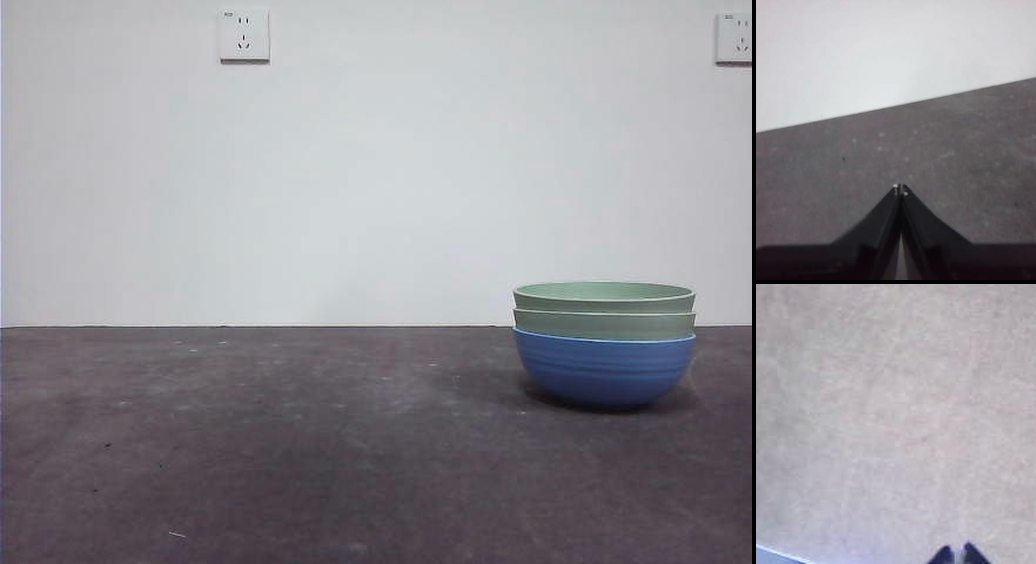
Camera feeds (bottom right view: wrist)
range to the point at (875, 556):
35.9 cm.
spatial distance the point at (1017, 396) to the point at (875, 556):
12.7 cm.
distance camera to the point at (928, 386):
35.7 cm.
the point at (1012, 288) z-depth:
34.3 cm.
depth at the point at (1017, 396):
33.6 cm.
the point at (916, 547) z-depth:
35.1 cm.
the point at (860, 397) depth from viewpoint:
37.2 cm.
